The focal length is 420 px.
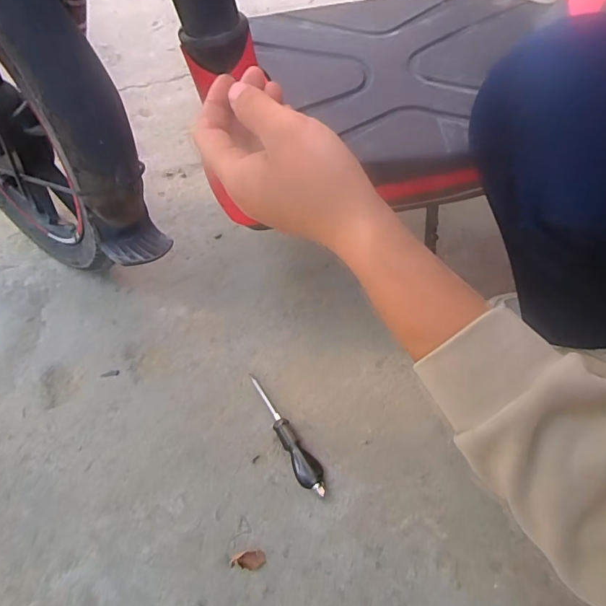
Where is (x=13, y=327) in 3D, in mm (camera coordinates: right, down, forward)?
(-425, 37, 635)

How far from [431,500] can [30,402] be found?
52.4 centimetres

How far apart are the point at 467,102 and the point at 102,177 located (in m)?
0.438

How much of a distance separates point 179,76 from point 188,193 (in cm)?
43.6

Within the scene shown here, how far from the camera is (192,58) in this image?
1.560ft

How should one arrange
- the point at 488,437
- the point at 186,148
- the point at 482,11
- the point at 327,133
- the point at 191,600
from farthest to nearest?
1. the point at 186,148
2. the point at 482,11
3. the point at 191,600
4. the point at 327,133
5. the point at 488,437

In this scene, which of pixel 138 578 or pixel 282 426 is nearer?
pixel 138 578

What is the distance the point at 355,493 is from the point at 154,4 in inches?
57.28

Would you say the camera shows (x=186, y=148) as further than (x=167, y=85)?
No

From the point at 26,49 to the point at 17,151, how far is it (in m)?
0.201

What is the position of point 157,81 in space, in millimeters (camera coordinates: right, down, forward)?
(-346, -527, 1061)

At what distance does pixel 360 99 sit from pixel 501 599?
0.591m

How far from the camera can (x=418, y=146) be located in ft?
1.645

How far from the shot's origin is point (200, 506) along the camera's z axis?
0.478 metres

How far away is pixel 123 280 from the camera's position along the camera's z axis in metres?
0.690

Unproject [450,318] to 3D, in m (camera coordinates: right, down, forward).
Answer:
(0.084, 0.009, 0.235)

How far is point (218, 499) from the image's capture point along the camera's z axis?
0.484m

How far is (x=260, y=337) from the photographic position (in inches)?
24.99

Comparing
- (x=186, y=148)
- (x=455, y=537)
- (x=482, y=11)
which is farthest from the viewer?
(x=186, y=148)

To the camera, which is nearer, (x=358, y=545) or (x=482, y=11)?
(x=358, y=545)

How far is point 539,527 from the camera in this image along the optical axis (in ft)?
0.697

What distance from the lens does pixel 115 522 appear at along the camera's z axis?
0.460 m

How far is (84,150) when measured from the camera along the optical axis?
0.452 meters
